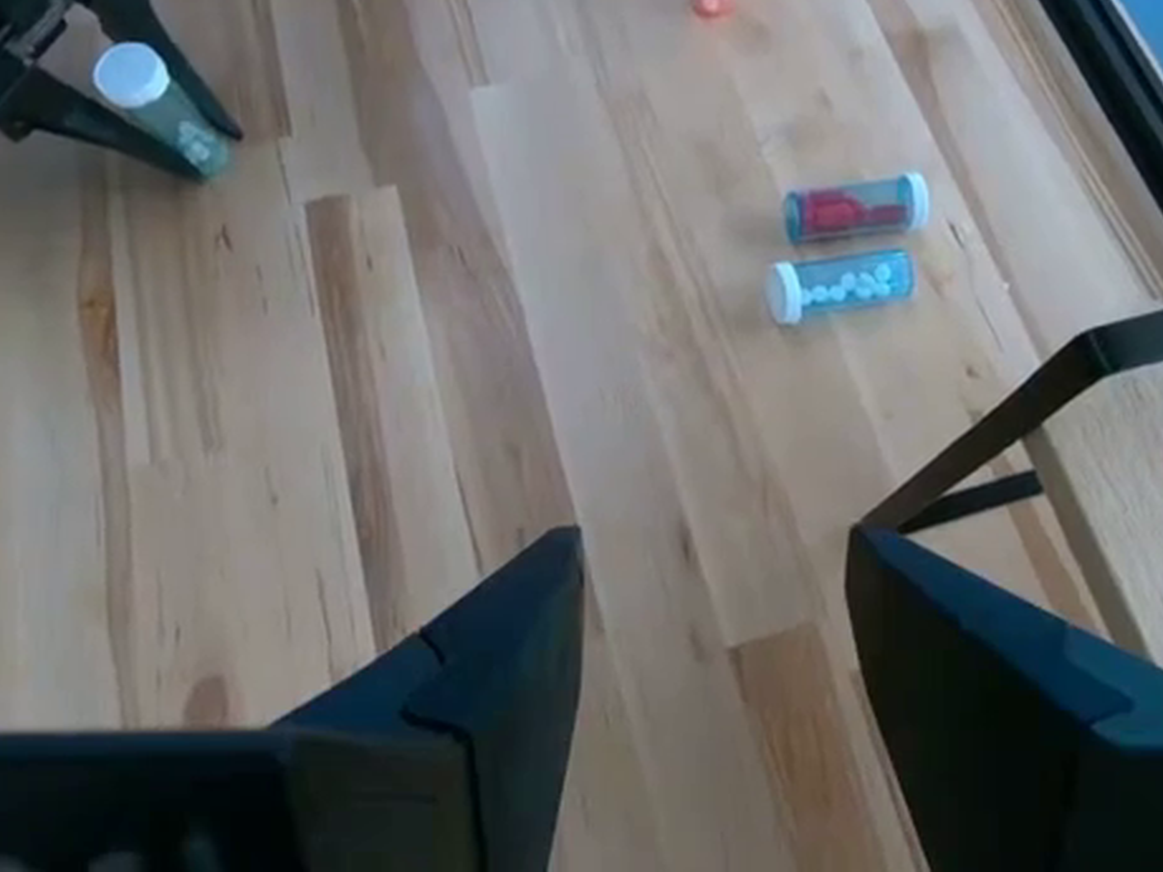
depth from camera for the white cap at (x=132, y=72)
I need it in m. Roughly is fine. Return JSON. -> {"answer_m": 0.33}
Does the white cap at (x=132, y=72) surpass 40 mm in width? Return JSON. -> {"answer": false}
